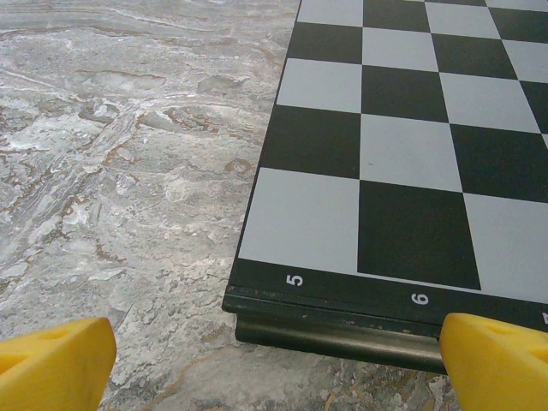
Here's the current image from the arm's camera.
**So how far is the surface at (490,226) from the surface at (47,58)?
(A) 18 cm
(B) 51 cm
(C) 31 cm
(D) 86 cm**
C

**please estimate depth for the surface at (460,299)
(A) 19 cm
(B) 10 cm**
B

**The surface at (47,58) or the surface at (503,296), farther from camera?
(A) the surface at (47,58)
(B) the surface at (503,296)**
A

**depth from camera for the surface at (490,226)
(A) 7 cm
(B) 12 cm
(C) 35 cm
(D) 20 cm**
B

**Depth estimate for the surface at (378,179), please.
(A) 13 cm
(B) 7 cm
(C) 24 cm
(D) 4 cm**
A

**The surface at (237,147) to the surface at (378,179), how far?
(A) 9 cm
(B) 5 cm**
A

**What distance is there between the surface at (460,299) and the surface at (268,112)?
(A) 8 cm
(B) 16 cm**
B

